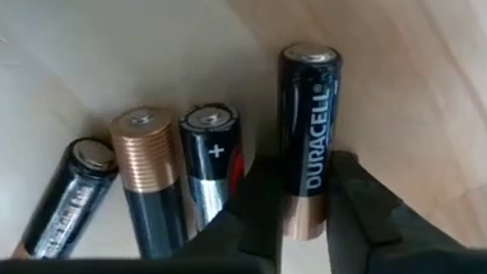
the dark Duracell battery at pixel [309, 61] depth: 3.2 in
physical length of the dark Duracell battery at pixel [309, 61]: 1.8 in
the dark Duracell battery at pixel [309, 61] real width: 0.4 in
